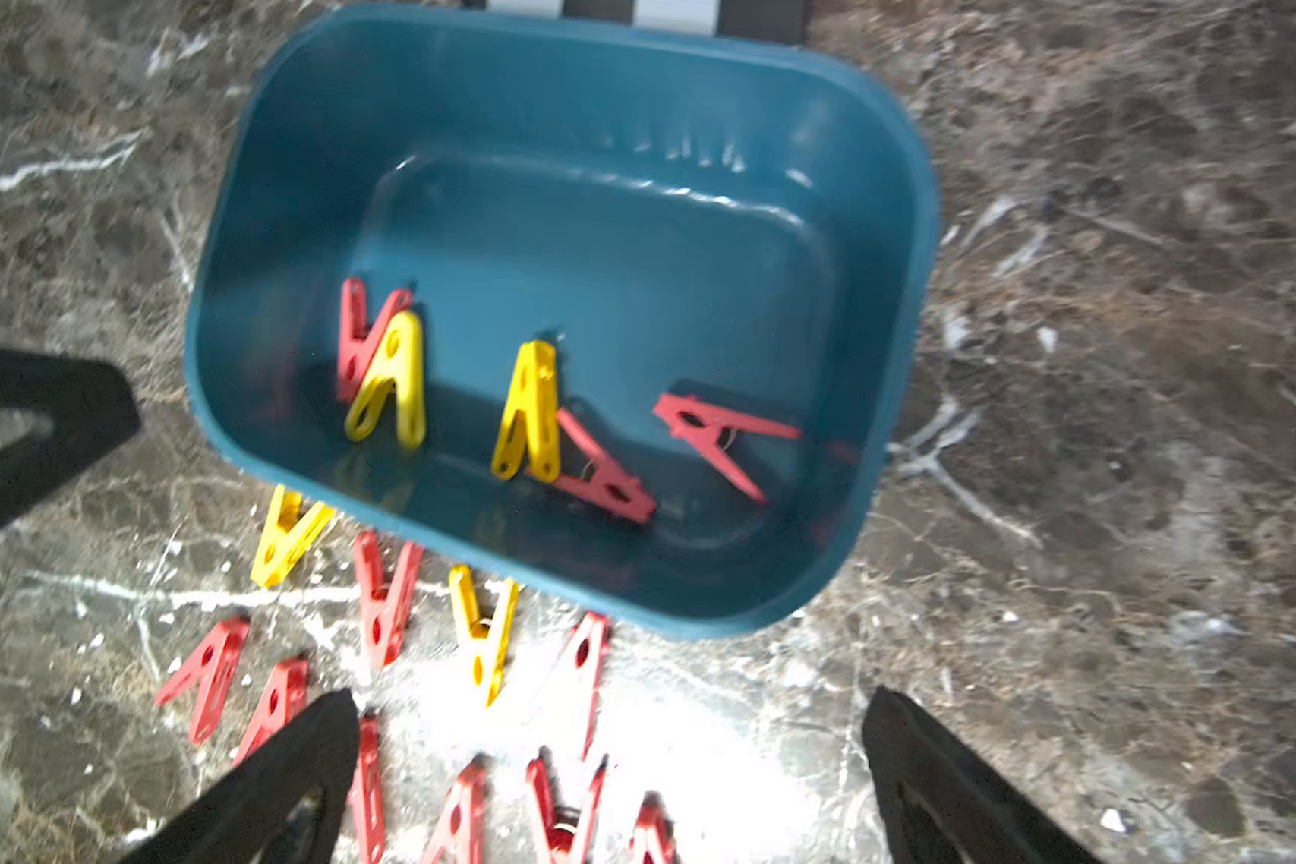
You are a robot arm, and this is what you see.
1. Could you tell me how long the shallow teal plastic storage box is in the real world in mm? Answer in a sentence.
Measured end to end, the shallow teal plastic storage box is approximately 243 millimetres.
